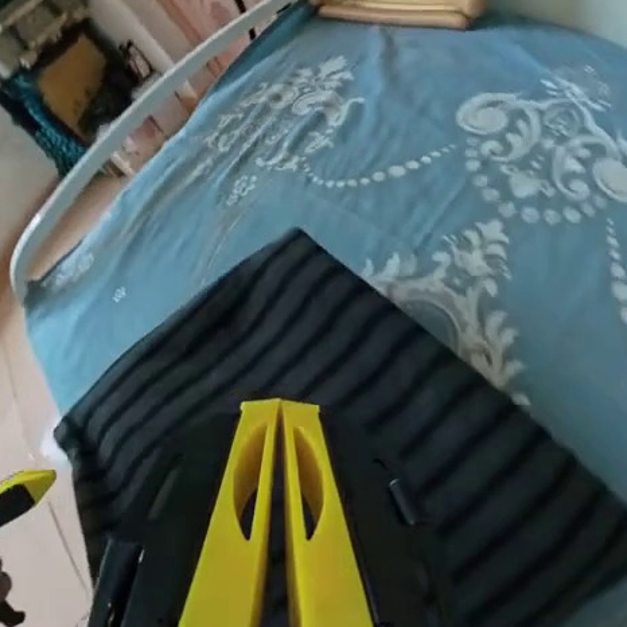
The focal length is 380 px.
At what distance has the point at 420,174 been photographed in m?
0.464

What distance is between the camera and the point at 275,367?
13.39 inches

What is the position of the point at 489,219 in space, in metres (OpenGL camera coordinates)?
(0.192, 0.110, -0.400)

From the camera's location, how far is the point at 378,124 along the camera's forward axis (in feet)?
1.763

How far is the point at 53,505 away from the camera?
1.269 m

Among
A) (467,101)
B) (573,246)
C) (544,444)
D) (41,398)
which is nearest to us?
(544,444)

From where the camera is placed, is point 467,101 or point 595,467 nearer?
point 595,467

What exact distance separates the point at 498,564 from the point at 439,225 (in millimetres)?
340

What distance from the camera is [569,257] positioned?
0.347 metres

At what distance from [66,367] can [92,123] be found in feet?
6.582

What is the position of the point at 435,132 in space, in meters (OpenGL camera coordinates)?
(0.166, 0.253, -0.493)

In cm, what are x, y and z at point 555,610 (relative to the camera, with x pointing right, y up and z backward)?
(18.6, -19.7, -18.5)

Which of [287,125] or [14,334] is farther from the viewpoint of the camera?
[14,334]

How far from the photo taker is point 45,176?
241.0 centimetres

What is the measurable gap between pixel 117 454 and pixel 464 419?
1.114 ft

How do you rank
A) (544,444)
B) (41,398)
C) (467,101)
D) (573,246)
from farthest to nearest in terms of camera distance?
(41,398), (467,101), (573,246), (544,444)

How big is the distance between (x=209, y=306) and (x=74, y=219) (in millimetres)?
2600

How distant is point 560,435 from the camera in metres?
0.275

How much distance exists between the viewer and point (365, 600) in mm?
55

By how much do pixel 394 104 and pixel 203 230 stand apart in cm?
34.9

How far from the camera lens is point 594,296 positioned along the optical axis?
0.320 m

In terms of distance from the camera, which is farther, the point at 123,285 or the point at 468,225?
the point at 123,285

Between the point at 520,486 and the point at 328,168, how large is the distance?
0.452 metres
